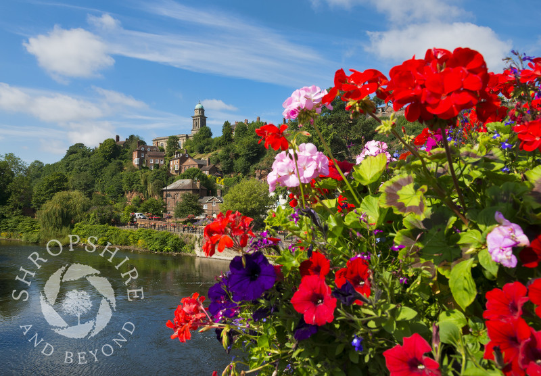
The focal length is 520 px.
- how big is the red flower cluster at (x=442, y=86) lengthwise
- around 104 mm
- How far is the flower stem at (x=452, y=169) away from the red flower cluster at (x=442, y=86)?
- around 88 mm
